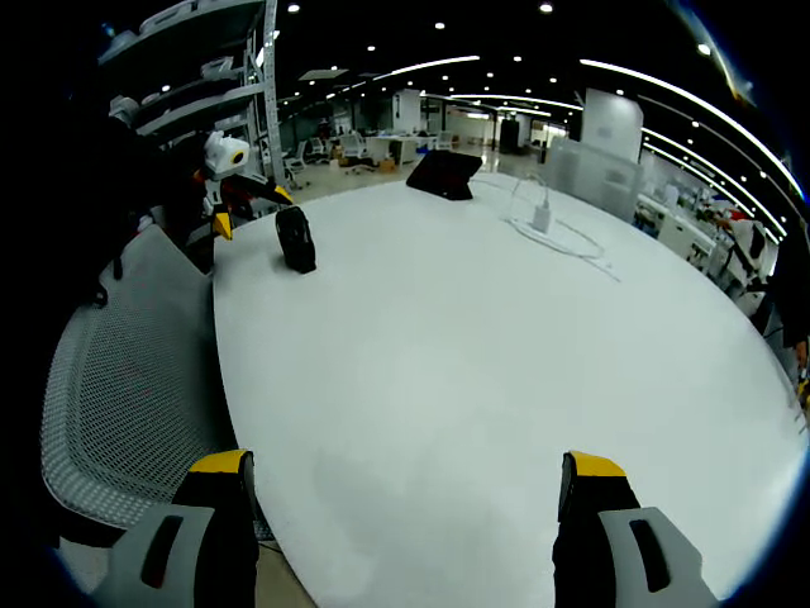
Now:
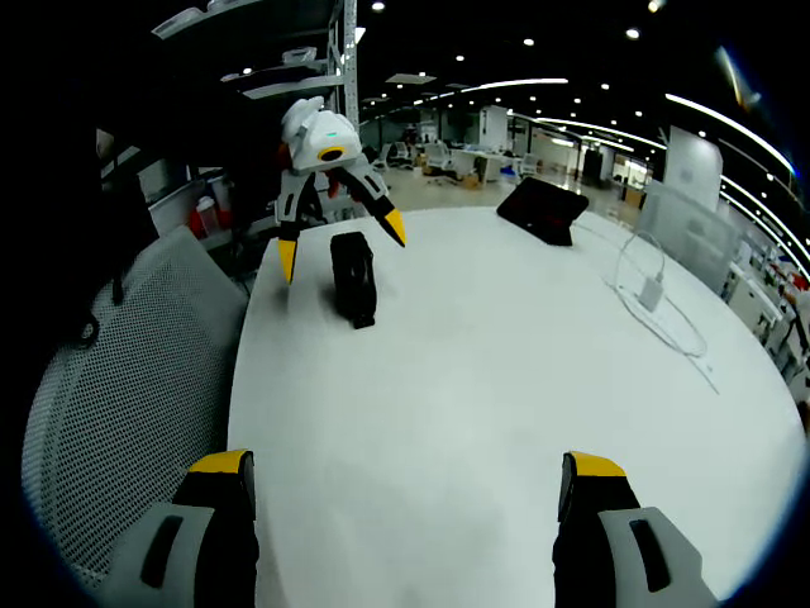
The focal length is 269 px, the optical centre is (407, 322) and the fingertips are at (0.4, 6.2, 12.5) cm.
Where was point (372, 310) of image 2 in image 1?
[313, 258]
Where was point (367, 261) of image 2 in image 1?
[305, 224]
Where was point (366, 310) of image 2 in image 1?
[308, 260]
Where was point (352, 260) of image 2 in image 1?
[293, 223]
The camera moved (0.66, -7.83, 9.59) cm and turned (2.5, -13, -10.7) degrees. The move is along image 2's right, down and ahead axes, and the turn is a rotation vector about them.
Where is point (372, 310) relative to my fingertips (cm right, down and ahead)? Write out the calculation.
Same point in image 1: (313, 258)
Lens distortion: too large to triangulate
Depth by eye: about 30.4 cm
Right of the camera = (x - centre x) * depth / focal length = (372 - 407) * 30.4 / 269 = -4.0 cm
Down from the camera = (y - centre y) * depth / focal length = (310 - 322) * 30.4 / 269 = -1.4 cm
Offset = (right, down, depth) - fingertips = (-4.0, -1.4, 30.4) - (0.4, 6.2, 12.5) = (-4.4, -7.6, 17.9) cm
Between the fingers? no
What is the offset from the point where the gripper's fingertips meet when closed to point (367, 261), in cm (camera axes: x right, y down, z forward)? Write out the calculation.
Same point in image 1: (305, 224)
Lens distortion: too large to triangulate
Depth by eye: about 29.8 cm
Right of the camera: about -4.5 cm
Down from the camera: about -6.9 cm
Offset = (right, down, depth) - fingertips = (-4.5, -6.9, 29.8) - (0.4, 6.2, 12.5) = (-4.9, -13.1, 17.3) cm
Between the fingers? no
